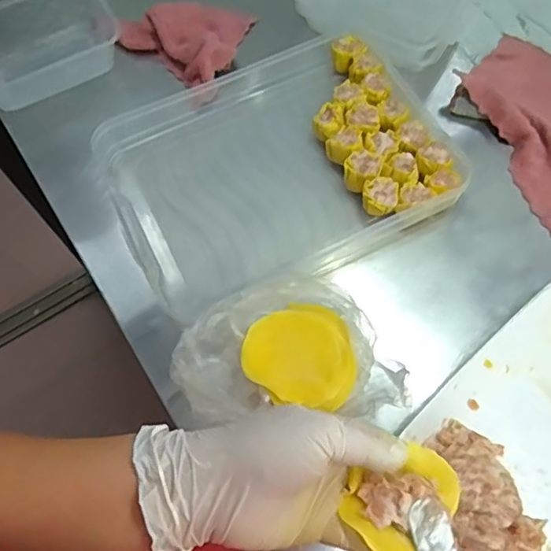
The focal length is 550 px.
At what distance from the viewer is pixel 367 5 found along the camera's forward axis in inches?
24.96

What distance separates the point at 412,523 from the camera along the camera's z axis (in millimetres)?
313

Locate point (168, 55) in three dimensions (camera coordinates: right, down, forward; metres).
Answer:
(-0.121, -0.250, 0.628)

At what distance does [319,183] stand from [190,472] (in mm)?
348

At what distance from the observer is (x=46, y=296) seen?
1.413 metres

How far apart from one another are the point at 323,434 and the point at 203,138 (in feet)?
1.242

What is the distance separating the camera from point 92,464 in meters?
0.282

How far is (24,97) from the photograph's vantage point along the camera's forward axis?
60.9cm

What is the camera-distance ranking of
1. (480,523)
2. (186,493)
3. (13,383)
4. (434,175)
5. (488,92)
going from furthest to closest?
(13,383) > (488,92) > (434,175) > (480,523) > (186,493)

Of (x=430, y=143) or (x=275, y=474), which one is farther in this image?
(x=430, y=143)

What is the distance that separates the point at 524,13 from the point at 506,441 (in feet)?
1.694

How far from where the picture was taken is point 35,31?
2.053ft

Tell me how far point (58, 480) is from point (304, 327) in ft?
0.715

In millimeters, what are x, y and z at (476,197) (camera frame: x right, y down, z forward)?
(201, -77, 551)

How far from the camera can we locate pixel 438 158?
1.736 feet

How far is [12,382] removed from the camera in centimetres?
134.7

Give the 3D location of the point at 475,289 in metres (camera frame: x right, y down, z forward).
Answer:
(0.186, 0.013, 0.513)

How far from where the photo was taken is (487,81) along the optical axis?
608mm

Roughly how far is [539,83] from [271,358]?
1.465 ft

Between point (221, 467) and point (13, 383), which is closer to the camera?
point (221, 467)

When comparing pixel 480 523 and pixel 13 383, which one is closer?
pixel 480 523

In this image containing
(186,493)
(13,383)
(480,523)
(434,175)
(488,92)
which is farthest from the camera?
(13,383)

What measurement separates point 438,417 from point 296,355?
12.8 cm
